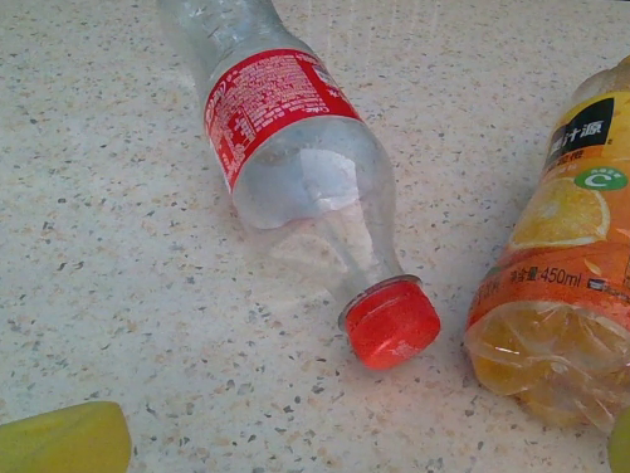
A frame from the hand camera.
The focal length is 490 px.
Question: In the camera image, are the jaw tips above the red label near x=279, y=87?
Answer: no

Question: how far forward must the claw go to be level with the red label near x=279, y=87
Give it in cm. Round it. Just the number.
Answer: 13

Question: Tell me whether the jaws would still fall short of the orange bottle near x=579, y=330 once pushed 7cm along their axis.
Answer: no

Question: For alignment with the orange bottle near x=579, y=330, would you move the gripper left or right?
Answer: right

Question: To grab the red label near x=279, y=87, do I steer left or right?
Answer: left

